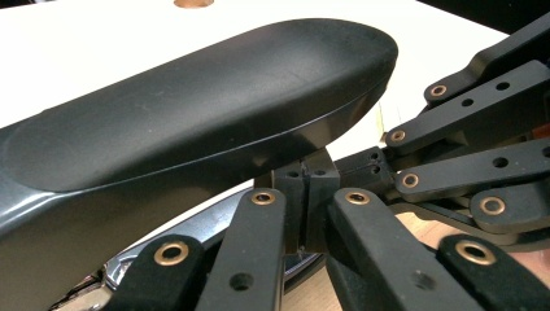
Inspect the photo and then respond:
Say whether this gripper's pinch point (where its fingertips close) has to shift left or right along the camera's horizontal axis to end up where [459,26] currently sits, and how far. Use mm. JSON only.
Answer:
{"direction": "right", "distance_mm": 206}

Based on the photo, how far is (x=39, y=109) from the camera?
0.197 metres

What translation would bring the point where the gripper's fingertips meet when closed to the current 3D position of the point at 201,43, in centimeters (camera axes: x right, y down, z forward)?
(-8.1, -11.0, 15.9)

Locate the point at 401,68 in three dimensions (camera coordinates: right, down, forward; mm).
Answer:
(115, -80, 255)

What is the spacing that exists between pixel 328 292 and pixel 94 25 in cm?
33.2

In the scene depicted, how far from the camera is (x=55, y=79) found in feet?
0.727

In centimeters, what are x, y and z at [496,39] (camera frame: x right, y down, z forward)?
(24.1, -12.7, 30.4)

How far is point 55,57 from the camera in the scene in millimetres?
244

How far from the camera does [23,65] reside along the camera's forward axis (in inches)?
9.22

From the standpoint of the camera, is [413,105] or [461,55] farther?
[461,55]

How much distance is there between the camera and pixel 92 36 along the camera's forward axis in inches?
10.71

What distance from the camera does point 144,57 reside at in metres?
0.249

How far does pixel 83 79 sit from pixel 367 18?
0.979 ft

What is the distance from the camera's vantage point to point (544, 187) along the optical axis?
72 mm

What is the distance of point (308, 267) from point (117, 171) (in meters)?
0.096

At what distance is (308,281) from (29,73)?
0.267 m

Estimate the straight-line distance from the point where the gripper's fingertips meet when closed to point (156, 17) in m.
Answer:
0.287

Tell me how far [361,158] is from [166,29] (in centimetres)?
26.9

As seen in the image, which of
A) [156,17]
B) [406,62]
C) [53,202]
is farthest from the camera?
[156,17]

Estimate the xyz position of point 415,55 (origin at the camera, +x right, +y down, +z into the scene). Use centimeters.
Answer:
(13.7, -9.8, 27.3)

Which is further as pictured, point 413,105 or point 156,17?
point 156,17

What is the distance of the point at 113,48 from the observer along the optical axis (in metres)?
0.258

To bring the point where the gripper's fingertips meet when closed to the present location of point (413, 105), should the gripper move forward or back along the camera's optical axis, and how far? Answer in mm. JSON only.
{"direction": "forward", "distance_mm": 105}

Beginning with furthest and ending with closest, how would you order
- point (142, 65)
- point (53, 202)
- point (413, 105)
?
point (142, 65) → point (413, 105) → point (53, 202)

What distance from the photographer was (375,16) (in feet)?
1.097

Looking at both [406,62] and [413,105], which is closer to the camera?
[413,105]

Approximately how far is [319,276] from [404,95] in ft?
0.544
